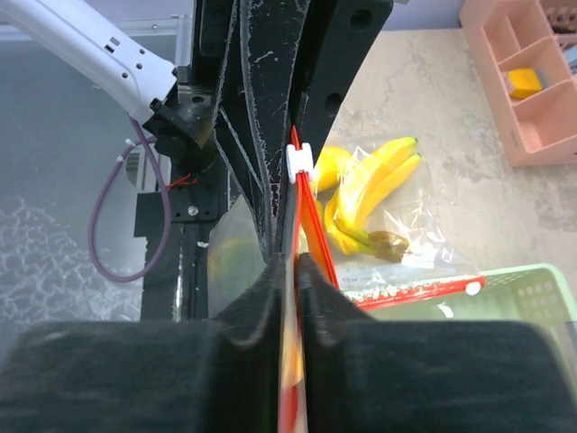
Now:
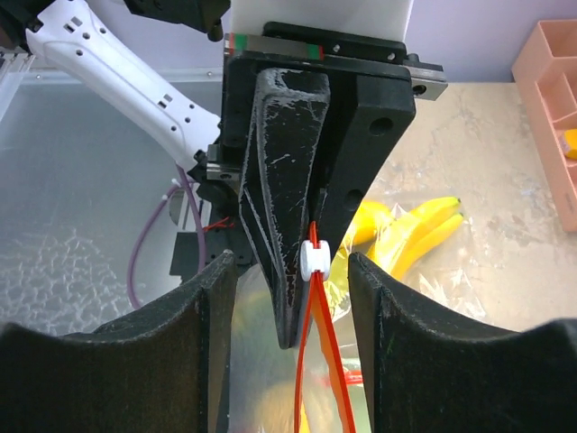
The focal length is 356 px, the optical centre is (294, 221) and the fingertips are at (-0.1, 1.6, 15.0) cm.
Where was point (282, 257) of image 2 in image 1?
[266, 165]
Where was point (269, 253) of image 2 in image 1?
[249, 172]
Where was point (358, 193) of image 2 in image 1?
[336, 99]
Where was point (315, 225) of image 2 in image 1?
[296, 132]
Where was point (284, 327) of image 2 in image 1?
[269, 239]
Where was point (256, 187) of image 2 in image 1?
[232, 103]
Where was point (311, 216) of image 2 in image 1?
[293, 122]
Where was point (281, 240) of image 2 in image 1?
[265, 147]
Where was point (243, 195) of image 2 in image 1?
[219, 116]
